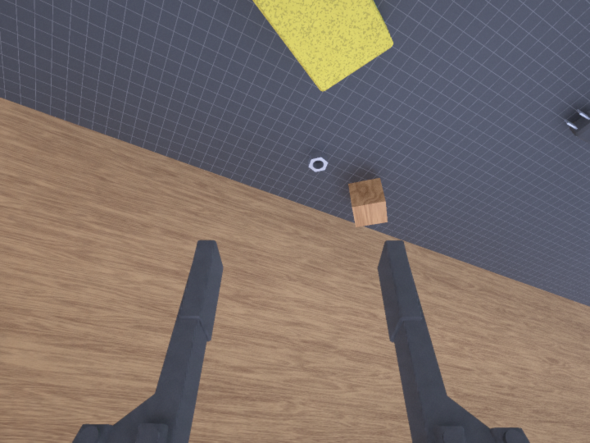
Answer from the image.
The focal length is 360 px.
the nut at pixel (319, 165) range from camera - 40.9 centimetres
closer: the sponge at pixel (329, 34) or the cube at pixel (368, 203) - the sponge
depth at the charger at pixel (581, 126) - 36.4 centimetres
camera-to-point (272, 327) distance - 67.8 centimetres
